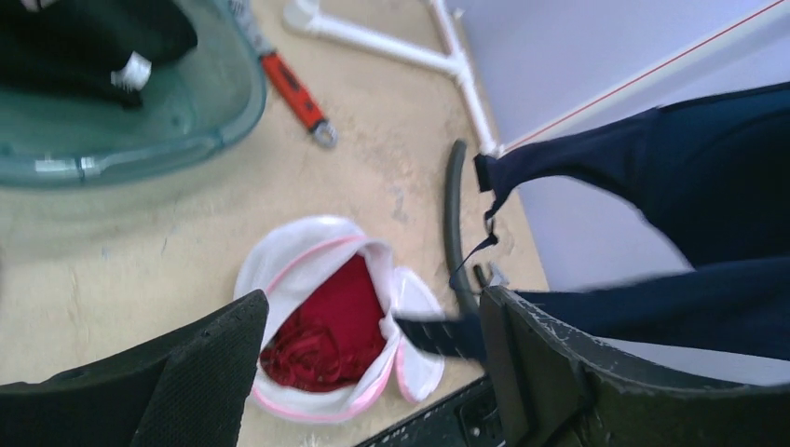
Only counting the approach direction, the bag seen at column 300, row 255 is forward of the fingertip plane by 13.4 centimeters.
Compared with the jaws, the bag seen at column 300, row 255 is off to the left.
